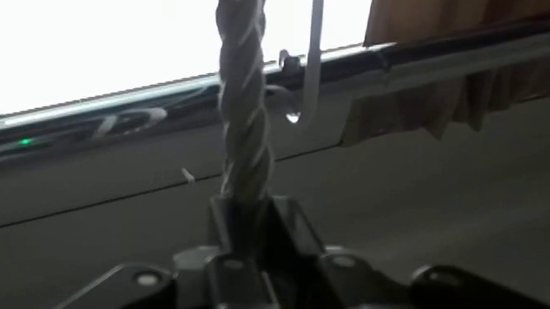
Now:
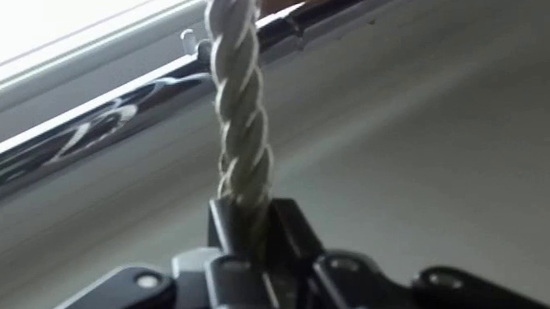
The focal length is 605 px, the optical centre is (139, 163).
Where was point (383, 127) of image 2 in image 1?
[474, 245]
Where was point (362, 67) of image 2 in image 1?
[462, 179]
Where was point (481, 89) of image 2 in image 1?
out of view
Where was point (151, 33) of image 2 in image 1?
hidden
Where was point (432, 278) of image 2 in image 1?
on the gripper
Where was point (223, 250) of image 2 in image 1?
on the gripper
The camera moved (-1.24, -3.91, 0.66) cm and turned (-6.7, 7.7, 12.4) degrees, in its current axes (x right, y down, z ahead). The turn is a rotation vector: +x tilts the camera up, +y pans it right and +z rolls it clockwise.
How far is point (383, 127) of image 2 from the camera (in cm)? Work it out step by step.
Same point in image 1: (474, 245)
Lens distortion: small
Corrected for the turn = (474, 245) rotated by (6.7, -7.7, -12.4) degrees = (376, 111)
Shift in y = 111 - 127 = -16 px
Pixels from centre = 111 - 163 = -52 px
Depth = (focal length * move down - pixels from centre * move ahead) / shift = (605 * (-3.91) - (-52) * 0.66) / (-16) = (-2365.55 - (-34.32)) / (-16) = -2331.23 / (-16) = 145.7 cm
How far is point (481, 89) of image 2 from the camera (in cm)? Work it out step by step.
Same point in image 1: out of view, so can't triangulate
Estimated depth ~ 150.6 cm
